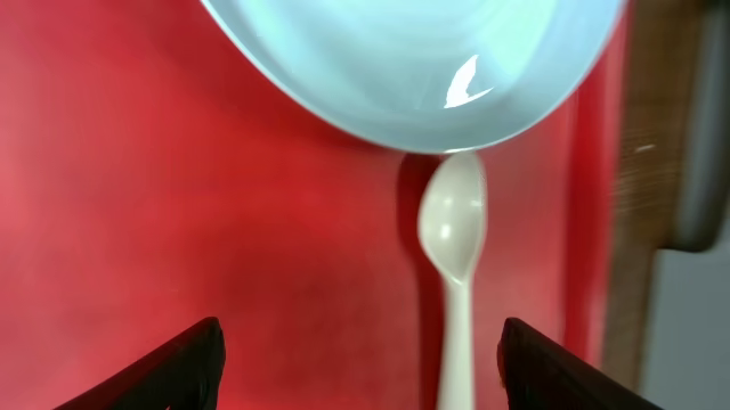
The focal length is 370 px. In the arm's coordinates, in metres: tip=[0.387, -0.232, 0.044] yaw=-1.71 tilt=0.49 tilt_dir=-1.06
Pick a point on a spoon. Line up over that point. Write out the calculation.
Spoon: at (452, 214)
Spot straight below the gripper: (309, 272)
Gap right in the image ≈ 0.058 m
Gap up in the image ≈ 0.020 m
Image right, in the arm's axes = (cos(yaw), sin(yaw)) = (cos(-1.71), sin(-1.71)) = (-0.139, -0.990)
Image up, in the arm's axes = (-sin(yaw), cos(yaw)) = (0.990, -0.139)
Move = gap right · image right + gap up · image up = 0.058 · (-0.139, -0.990) + 0.020 · (0.990, -0.139) = (0.012, -0.060) m
Goal = tip + move = (0.387, -0.232) + (0.012, -0.060) = (0.399, -0.292) m
Length of the move = √(0.012² + (-0.060)²) = 0.061 m
Lined up already (within 0.02 m)? 0.061 ≥ 0.02, so no
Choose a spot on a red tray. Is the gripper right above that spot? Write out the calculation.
Red tray: at (196, 205)
Spot straight below the gripper: (309, 272)
Gap right in the image ≈ -0.038 m
Gap up in the image ≈ 0.028 m
Image right, in the arm's axes = (cos(yaw), sin(yaw)) = (cos(-1.71), sin(-1.71)) = (-0.139, -0.990)
Image up, in the arm's axes = (-sin(yaw), cos(yaw)) = (0.990, -0.139)
Move = gap right · image right + gap up · image up = -0.038 · (-0.139, -0.990) + 0.028 · (0.990, -0.139) = (0.033, 0.034) m
Goal = tip + move = (0.387, -0.232) + (0.033, 0.034) = (0.420, -0.198) m
Length of the move = √(0.033² + 0.034²) = 0.047 m
Lined up (within 0.02 m)? 0.047 ≥ 0.02, so no
